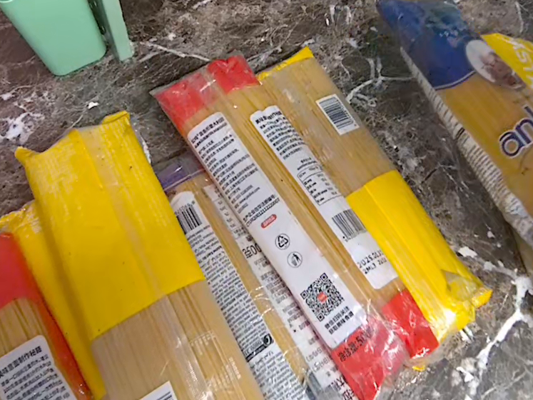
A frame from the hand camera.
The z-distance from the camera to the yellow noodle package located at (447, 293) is 36.3 centimeters.
